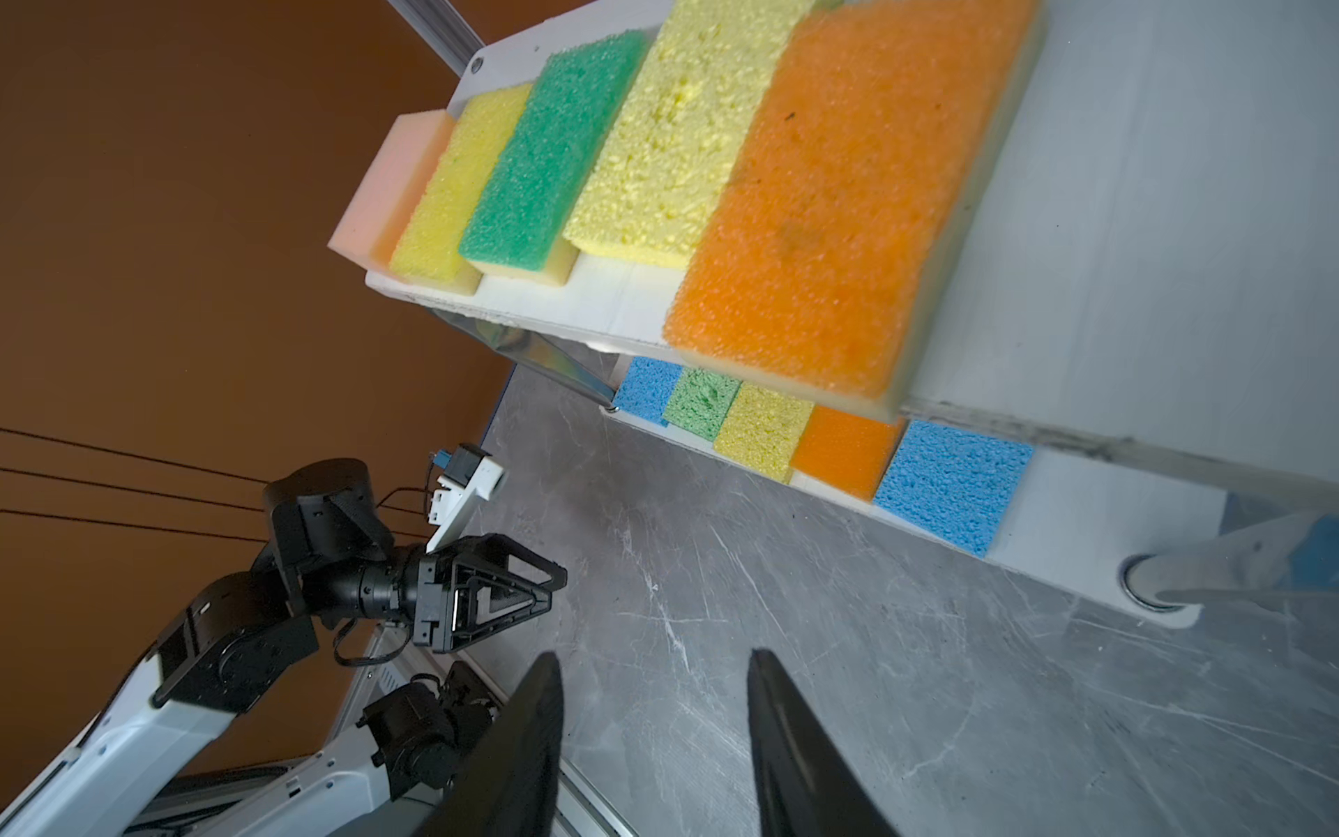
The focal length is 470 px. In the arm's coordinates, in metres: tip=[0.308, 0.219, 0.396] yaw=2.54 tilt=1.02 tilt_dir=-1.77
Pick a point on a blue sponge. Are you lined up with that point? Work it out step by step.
Blue sponge: pixel (955, 472)
Where the gripper would land if lowered straight down: (898, 646)
Gap right in the image ≈ 0.070 m
Gap up in the image ≈ 0.106 m
Image right, in the arm's axes = (cos(yaw), sin(yaw)) = (cos(2.54), sin(2.54)) = (-0.824, 0.566)
Image up, in the arm's axes = (-sin(yaw), cos(yaw)) = (-0.566, -0.824)
Move = gap right × image right + gap up × image up = 0.070 × (-0.824, 0.566) + 0.106 × (-0.566, -0.824) = (-0.118, -0.048) m
New position = tip + move = (0.308, 0.219) + (-0.118, -0.048) = (0.190, 0.171) m
Length of the move = √((-0.118)² + (-0.048)²) = 0.127 m
Lined up (within 0.02 m)? 0.127 ≥ 0.02, so no
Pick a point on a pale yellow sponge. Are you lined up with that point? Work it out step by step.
Pale yellow sponge: pixel (429, 263)
Where the gripper would land if lowered straight down: (898, 646)
Gap right in the image ≈ -0.150 m
Gap up in the image ≈ 0.177 m
Image right, in the arm's axes = (cos(yaw), sin(yaw)) = (cos(2.54), sin(2.54)) = (-0.824, 0.566)
Image up, in the arm's axes = (-sin(yaw), cos(yaw)) = (-0.566, -0.824)
Move = gap right × image right + gap up × image up = -0.150 × (-0.824, 0.566) + 0.177 × (-0.566, -0.824) = (0.023, -0.231) m
New position = tip + move = (0.308, 0.219) + (0.023, -0.231) = (0.331, -0.012) m
Length of the move = √(0.023² + (-0.231)²) = 0.232 m
Lined up (within 0.02 m)? 0.232 ≥ 0.02, so no
